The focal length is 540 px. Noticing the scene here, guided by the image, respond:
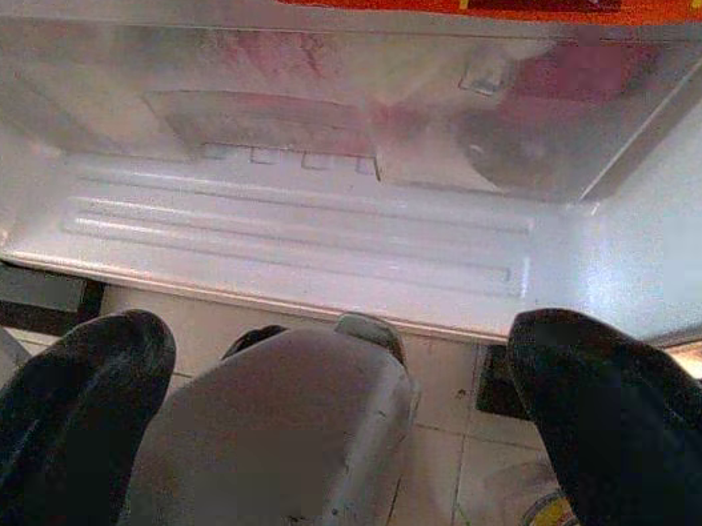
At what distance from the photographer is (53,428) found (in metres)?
0.062

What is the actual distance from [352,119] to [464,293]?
0.601 feet

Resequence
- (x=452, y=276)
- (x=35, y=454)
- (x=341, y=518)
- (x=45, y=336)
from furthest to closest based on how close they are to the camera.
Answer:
(x=45, y=336)
(x=452, y=276)
(x=341, y=518)
(x=35, y=454)

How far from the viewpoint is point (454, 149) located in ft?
1.436

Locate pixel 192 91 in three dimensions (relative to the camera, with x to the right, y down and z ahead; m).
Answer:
(-0.121, -0.131, 0.409)

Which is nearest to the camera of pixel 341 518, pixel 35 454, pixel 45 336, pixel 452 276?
pixel 35 454

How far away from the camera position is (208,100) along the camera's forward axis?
0.425m

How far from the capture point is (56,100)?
1.528ft

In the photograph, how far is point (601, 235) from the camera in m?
0.468

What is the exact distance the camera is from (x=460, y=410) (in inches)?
22.26

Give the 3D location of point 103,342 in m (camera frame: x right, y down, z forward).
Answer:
(-0.037, 0.012, 0.077)

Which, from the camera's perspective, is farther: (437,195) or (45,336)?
(45,336)

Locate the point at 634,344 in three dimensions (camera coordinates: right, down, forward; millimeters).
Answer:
(39, 11, 78)

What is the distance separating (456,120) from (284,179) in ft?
0.661

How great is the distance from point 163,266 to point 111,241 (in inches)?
2.77

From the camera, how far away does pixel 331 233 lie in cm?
52.0

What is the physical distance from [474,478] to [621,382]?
0.529 metres

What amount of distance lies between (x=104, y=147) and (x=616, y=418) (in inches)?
22.98

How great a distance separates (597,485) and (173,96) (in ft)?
1.381

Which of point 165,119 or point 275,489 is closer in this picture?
point 275,489

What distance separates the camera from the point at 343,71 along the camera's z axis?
35.1 centimetres

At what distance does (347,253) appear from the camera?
1.687 ft

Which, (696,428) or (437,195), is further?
(437,195)
